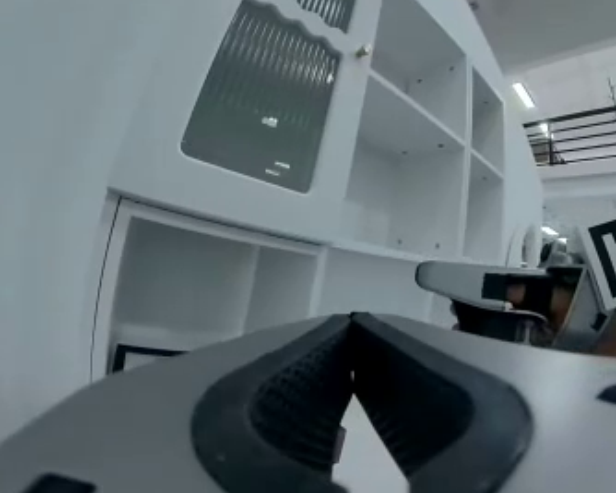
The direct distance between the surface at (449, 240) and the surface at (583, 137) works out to 500.1 centimeters.
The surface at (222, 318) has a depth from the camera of 59.2 centimeters.
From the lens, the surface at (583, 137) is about 302.1 centimeters away.
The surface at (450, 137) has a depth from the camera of 59.8 centimeters.
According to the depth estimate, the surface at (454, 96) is 65.5 centimeters from the camera.
